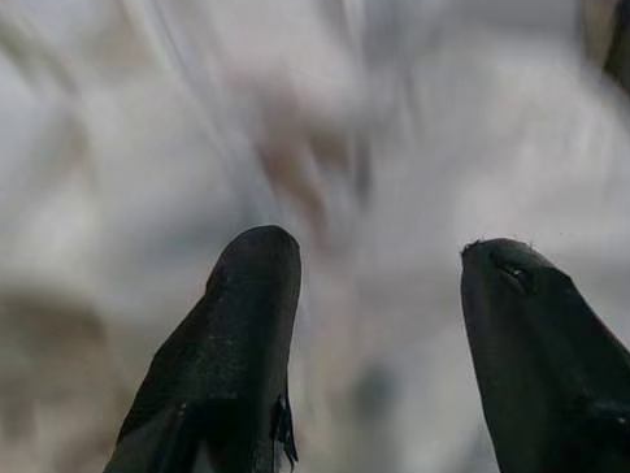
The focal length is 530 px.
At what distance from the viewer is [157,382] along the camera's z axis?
65 mm

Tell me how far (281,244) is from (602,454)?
0.057 m

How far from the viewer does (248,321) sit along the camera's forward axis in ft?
0.236

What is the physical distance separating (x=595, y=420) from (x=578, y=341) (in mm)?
10

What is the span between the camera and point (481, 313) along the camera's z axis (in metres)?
0.090

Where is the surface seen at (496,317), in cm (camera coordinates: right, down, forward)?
(2.9, 1.3, 8.3)

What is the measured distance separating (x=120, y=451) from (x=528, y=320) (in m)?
0.054

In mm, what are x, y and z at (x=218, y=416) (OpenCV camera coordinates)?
(-11, 21, 62)

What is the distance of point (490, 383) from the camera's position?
3.32 inches

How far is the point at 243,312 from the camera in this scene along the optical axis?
0.239ft

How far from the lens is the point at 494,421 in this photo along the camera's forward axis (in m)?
0.083

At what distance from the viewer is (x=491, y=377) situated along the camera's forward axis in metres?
0.084

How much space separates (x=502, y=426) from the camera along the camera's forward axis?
0.079 m

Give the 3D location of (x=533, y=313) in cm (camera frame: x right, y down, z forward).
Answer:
(3.0, 1.1, 7.2)

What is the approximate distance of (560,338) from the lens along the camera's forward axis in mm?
68
